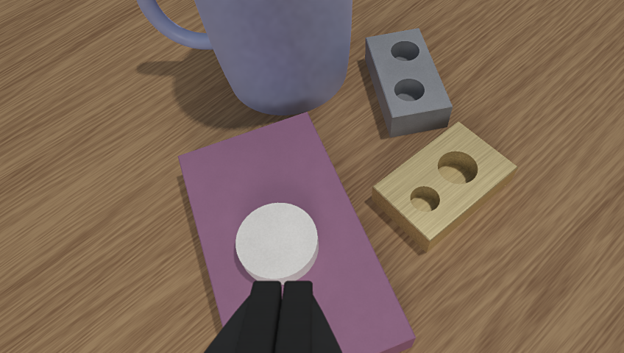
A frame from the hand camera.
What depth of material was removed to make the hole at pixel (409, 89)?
about 12 mm
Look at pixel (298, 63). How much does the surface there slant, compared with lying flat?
about 88 deg
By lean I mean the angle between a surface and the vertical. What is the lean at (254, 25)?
about 1 deg
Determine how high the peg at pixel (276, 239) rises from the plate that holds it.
about 8 mm
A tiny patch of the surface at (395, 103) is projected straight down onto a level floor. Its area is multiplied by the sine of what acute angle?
about 90 deg
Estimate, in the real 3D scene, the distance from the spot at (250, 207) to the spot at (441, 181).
about 94 mm
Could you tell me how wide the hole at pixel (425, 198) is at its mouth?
about 14 mm
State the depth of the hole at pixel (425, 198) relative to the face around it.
about 10 mm
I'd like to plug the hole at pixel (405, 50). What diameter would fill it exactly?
about 16 mm
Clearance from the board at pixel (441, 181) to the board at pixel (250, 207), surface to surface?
about 14 mm
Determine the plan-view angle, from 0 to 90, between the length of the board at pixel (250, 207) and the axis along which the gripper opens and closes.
about 69 deg
